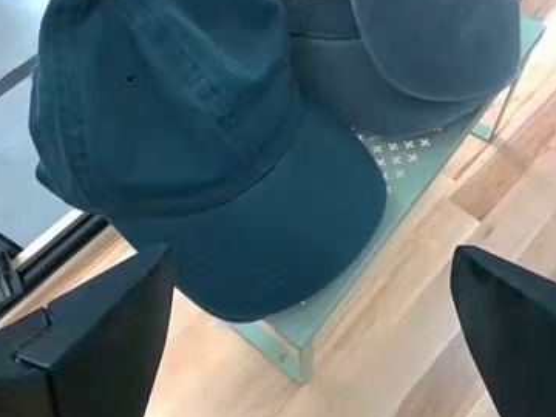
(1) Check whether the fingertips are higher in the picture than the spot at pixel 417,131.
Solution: no
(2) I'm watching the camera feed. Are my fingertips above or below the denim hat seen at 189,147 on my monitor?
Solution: below
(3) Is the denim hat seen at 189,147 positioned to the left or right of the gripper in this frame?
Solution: left
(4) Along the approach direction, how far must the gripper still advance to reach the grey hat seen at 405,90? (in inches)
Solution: 9.5
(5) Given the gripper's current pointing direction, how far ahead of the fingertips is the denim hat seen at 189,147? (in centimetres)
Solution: 16.3
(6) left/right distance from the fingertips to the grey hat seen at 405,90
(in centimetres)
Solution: 8.3 to the right
